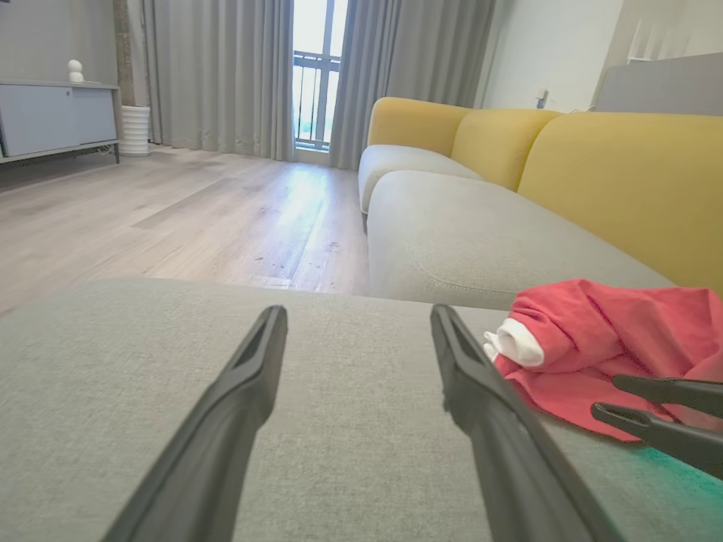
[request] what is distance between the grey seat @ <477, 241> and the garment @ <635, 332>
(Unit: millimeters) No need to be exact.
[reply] ~458 millimetres
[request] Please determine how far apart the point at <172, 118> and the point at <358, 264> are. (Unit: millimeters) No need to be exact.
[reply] ~2883 millimetres
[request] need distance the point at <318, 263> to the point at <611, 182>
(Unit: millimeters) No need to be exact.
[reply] ~967 millimetres
